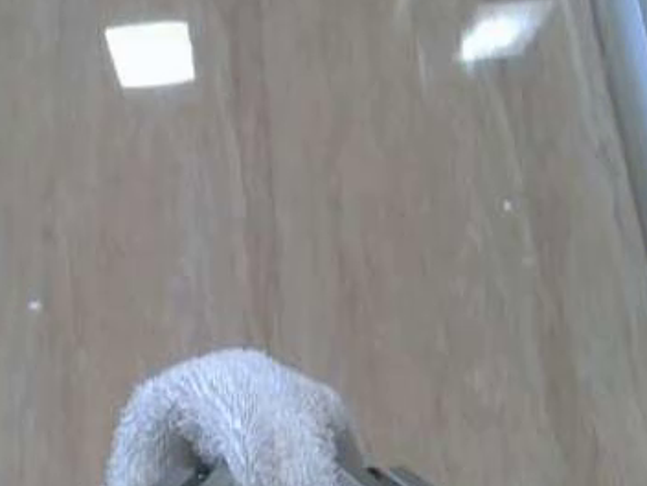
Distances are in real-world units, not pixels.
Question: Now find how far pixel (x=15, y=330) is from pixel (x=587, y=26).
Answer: ~0.419 m

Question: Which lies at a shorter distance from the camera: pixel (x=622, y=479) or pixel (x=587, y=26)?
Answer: pixel (x=622, y=479)

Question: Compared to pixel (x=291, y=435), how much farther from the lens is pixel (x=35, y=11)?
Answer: ~0.241 m

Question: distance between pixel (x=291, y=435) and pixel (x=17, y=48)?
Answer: ~0.340 m

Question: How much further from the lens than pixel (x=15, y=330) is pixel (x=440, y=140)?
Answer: ~0.067 m

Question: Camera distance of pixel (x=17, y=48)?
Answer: ~0.397 m

